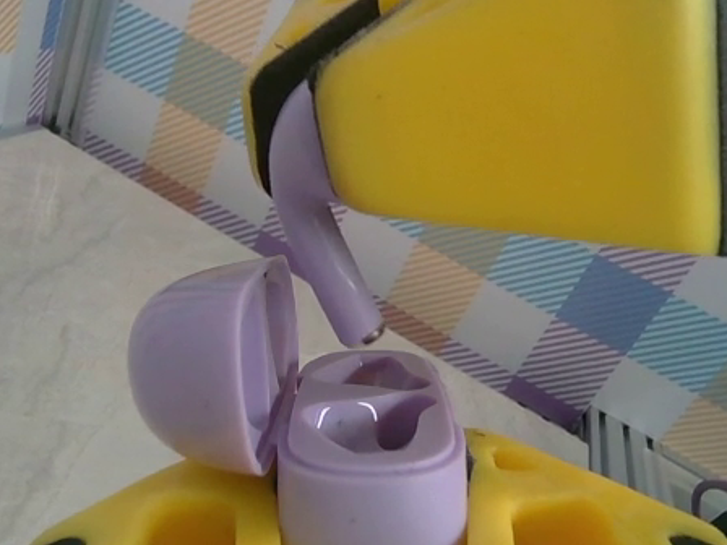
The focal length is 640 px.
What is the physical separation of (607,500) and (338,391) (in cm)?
3.1

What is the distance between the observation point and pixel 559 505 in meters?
0.07

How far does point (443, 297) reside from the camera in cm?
74.9

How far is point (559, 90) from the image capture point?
0.185 feet

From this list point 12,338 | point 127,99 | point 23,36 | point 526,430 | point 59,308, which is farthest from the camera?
point 127,99

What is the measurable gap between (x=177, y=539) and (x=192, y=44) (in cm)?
74.3

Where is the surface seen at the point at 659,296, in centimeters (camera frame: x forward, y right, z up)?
(67.3, 31.4, -2.5)

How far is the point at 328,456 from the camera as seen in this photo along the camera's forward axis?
62 millimetres

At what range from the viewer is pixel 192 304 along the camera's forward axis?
0.215 ft

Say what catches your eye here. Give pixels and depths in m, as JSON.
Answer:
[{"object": "lavender charging case", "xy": [364, 489], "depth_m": 0.059}, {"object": "pale lavender earbud", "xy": [315, 227], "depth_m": 0.075}]

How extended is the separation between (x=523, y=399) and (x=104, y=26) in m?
0.67

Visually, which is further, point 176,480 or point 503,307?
point 503,307

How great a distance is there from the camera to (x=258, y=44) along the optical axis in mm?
705

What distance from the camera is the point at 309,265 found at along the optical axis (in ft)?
0.25

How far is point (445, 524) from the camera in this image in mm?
62

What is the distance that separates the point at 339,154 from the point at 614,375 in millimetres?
729

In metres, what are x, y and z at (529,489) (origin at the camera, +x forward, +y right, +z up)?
(0.070, 0.018, -0.023)

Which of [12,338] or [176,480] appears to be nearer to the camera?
[176,480]
